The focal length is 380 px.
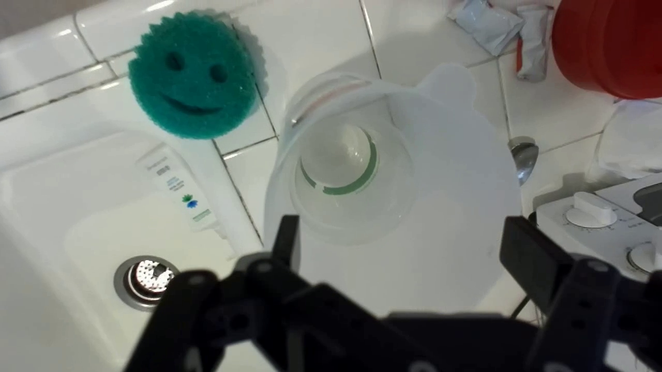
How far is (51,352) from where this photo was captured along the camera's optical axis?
58.3cm

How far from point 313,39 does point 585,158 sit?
31.4cm

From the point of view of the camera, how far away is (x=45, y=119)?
33.4cm

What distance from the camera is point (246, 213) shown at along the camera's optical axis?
387 millimetres

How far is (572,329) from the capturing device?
0.082 metres

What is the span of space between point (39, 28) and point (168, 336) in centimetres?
34.8

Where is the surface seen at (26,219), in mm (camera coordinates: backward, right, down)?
(-557, -449, 49)

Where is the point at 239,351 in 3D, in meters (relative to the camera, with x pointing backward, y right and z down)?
(-0.666, -0.163, 0.290)

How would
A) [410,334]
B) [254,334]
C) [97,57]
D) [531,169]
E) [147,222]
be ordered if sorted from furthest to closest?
1. [147,222]
2. [531,169]
3. [97,57]
4. [254,334]
5. [410,334]

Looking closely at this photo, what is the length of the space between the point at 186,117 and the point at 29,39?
5.83 inches

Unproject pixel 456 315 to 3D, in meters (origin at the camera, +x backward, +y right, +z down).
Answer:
(-0.097, 0.032, 0.033)

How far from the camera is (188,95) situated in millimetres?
303

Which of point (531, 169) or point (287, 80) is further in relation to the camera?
point (531, 169)

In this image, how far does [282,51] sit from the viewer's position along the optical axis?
0.336 meters

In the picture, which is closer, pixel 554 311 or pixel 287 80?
pixel 554 311

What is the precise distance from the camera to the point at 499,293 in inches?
18.17

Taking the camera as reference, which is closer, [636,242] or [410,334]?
[410,334]

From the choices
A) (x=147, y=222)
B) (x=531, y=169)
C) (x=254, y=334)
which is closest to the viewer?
(x=254, y=334)

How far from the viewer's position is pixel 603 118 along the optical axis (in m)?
0.393

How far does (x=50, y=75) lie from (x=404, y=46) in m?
0.308

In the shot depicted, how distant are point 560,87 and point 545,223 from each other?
13.7cm

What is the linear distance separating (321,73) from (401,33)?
0.262 ft

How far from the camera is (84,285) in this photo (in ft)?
2.005
